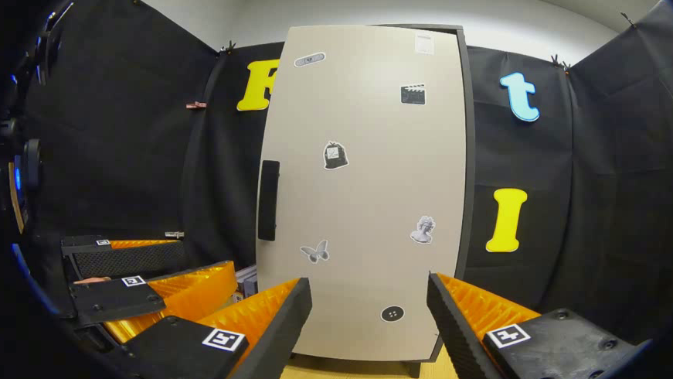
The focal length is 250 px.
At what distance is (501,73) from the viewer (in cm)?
84.8

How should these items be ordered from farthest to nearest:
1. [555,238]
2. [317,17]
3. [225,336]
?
[317,17]
[555,238]
[225,336]

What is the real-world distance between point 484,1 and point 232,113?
64.86 inches

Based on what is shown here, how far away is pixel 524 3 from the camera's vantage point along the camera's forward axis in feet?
2.674

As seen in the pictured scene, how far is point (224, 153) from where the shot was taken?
997mm

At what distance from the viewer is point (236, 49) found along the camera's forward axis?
104.6cm

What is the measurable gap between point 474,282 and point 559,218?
506 mm

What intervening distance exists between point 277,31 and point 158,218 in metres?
1.280

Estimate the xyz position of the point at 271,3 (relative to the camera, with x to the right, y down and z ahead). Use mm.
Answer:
(-489, -1376, 1174)

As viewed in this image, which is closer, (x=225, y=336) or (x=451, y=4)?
(x=225, y=336)

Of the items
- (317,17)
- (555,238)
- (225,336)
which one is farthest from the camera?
(317,17)

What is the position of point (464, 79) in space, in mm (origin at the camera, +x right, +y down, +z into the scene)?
(239, -233, 378)

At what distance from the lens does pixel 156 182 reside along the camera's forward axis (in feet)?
2.914

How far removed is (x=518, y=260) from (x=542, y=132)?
0.656 metres

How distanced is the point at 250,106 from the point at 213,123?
214 millimetres

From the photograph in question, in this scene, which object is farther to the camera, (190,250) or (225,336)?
(190,250)

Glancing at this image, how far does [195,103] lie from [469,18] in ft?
5.122

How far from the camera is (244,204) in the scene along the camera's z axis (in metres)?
0.958

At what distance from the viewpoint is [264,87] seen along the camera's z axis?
0.973 metres

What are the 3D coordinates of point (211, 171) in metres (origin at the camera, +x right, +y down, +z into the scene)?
(-0.559, -0.079, 1.004)

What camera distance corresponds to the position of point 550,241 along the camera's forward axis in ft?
2.541

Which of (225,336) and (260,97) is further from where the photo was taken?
(260,97)

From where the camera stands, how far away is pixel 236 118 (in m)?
0.999
